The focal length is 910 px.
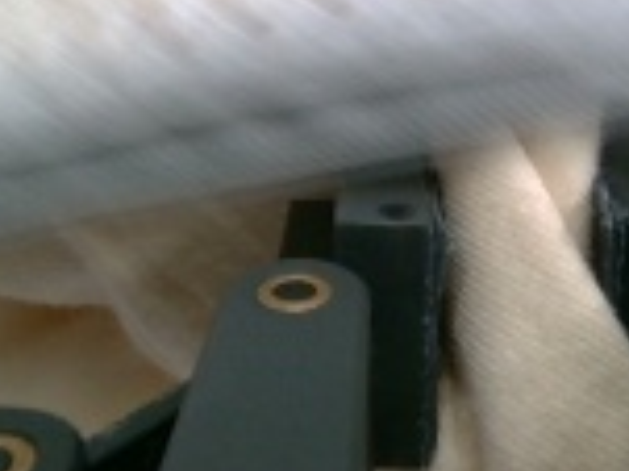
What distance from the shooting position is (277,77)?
0.089 meters

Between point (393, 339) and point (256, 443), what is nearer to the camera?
point (256, 443)

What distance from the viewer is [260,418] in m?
0.064

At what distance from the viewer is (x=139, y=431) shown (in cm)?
7.5

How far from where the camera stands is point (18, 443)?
69mm

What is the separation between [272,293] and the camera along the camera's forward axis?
3.09 inches

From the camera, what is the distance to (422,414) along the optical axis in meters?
0.088

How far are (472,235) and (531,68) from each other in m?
0.017

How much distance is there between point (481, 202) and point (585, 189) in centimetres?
1.1

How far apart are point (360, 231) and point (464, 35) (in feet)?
0.071

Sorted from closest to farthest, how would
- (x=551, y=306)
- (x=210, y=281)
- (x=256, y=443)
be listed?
(x=256, y=443)
(x=551, y=306)
(x=210, y=281)

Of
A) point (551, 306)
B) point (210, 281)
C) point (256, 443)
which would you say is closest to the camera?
point (256, 443)

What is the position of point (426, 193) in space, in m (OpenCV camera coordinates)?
(0.011, -0.004, 0.087)

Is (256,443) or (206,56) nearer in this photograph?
(256,443)

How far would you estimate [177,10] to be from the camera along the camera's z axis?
94 mm

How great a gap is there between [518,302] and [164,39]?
0.145 feet

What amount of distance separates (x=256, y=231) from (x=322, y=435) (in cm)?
4.6

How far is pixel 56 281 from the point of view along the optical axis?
0.115m

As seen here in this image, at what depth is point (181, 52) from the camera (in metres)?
0.091

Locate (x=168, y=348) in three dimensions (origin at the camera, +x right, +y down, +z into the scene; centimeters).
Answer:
(-1.7, 1.3, 11.2)

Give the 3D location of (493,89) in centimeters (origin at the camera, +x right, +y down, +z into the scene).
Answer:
(1.8, -1.4, 8.7)
